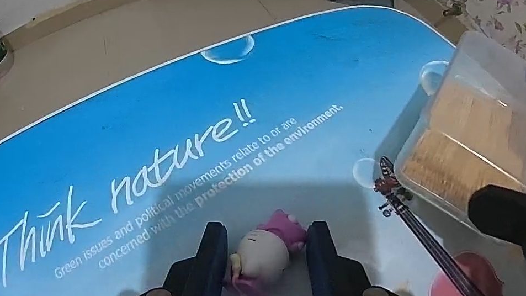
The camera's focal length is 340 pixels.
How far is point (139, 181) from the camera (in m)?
0.15
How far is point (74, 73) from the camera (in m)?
1.03
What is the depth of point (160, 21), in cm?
117.5
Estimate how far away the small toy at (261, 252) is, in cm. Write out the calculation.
True size ~ 1.8 cm
Endpoints: (241, 240), (285, 267)
Size in pixels = sqrt((285 - 241)**2 + (267 - 240)**2) = 52 px
Depth = focal length * true size / size in pixels = 340 * 1.8 / 52 = 11.8 cm
